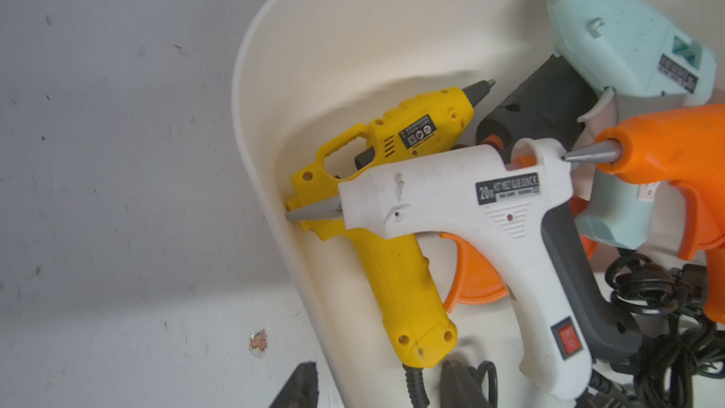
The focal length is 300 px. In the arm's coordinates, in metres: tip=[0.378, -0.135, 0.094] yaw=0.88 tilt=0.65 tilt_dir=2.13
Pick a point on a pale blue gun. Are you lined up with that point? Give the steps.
Pale blue gun: at (647, 67)
Spot straight below the gripper: (317, 302)
Error right in the image ≈ 0.147 m
Error up in the image ≈ 0.107 m
Image right, in the arm's axes = (cos(yaw), sin(yaw)) = (cos(0.88), sin(0.88)) = (0.637, 0.771)
Image up, in the arm's axes = (-sin(yaw), cos(yaw)) = (-0.771, 0.637)
Move = error right × image right + error up × image up = 0.147 × (0.637, 0.771) + 0.107 × (-0.771, 0.637) = (0.011, 0.181) m
Goal = tip + move = (0.378, -0.135) + (0.011, 0.181) = (0.389, 0.046) m
Length of the move = √(0.011² + 0.181²) = 0.181 m
Lined up (within 0.02 m)? 0.181 ≥ 0.02, so no
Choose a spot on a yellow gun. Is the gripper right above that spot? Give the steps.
Yellow gun: at (421, 127)
Spot straight below the gripper: (317, 302)
Error right in the image ≈ 0.046 m
Error up in the image ≈ 0.083 m
Image right, in the arm's axes = (cos(yaw), sin(yaw)) = (cos(0.88), sin(0.88)) = (0.637, 0.771)
Image up, in the arm's axes = (-sin(yaw), cos(yaw)) = (-0.771, 0.637)
Move = error right × image right + error up × image up = 0.046 × (0.637, 0.771) + 0.083 × (-0.771, 0.637) = (-0.035, 0.088) m
Goal = tip + move = (0.378, -0.135) + (-0.035, 0.088) = (0.343, -0.047) m
Length of the move = √((-0.035)² + 0.088²) = 0.095 m
Lined up (within 0.02 m)? 0.095 ≥ 0.02, so no
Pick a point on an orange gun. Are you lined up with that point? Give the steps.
Orange gun: at (704, 148)
Spot straight below the gripper: (317, 302)
Error right in the image ≈ 0.149 m
Error up in the image ≈ 0.068 m
Image right, in the arm's axes = (cos(yaw), sin(yaw)) = (cos(0.88), sin(0.88)) = (0.637, 0.771)
Image up, in the arm's axes = (-sin(yaw), cos(yaw)) = (-0.771, 0.637)
Move = error right × image right + error up × image up = 0.149 × (0.637, 0.771) + 0.068 × (-0.771, 0.637) = (0.042, 0.158) m
Goal = tip + move = (0.378, -0.135) + (0.042, 0.158) = (0.420, 0.023) m
Length of the move = √(0.042² + 0.158²) = 0.163 m
Lined up (within 0.02 m)? 0.163 ≥ 0.02, so no
